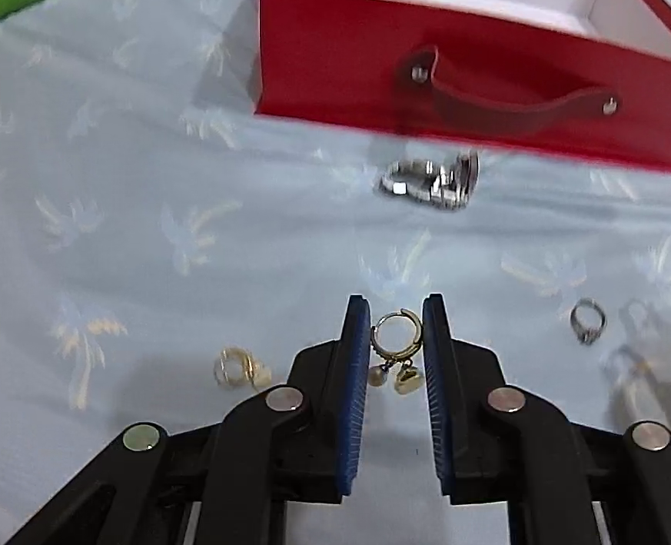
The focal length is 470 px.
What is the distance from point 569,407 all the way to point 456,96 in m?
0.16

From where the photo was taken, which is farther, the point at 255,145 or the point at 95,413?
the point at 255,145

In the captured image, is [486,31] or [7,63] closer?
[486,31]

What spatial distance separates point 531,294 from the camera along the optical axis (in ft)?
0.74

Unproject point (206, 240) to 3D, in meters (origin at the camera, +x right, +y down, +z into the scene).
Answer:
(-0.065, -0.015, 0.233)

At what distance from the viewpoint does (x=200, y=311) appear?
0.692 feet

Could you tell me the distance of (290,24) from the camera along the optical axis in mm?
234

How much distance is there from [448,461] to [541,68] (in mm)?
247

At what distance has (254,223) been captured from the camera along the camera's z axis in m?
0.24

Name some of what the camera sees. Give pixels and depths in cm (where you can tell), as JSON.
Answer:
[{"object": "gold ring", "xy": [239, 369]}, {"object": "silver ring", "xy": [589, 321]}, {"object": "open red box", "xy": [472, 56], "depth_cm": 23.8}, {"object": "silver watch", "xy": [431, 181], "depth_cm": 25.4}]

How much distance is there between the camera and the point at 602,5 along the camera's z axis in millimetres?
386

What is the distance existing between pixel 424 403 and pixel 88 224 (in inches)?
7.53

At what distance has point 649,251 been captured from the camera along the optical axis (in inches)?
9.60

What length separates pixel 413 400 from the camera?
19.4 centimetres

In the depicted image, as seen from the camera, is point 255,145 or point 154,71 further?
point 154,71

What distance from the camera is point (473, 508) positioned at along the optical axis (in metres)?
0.17

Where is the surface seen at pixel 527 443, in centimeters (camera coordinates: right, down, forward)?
(2.8, 2.7, 6.5)

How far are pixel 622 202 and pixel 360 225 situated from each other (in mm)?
173
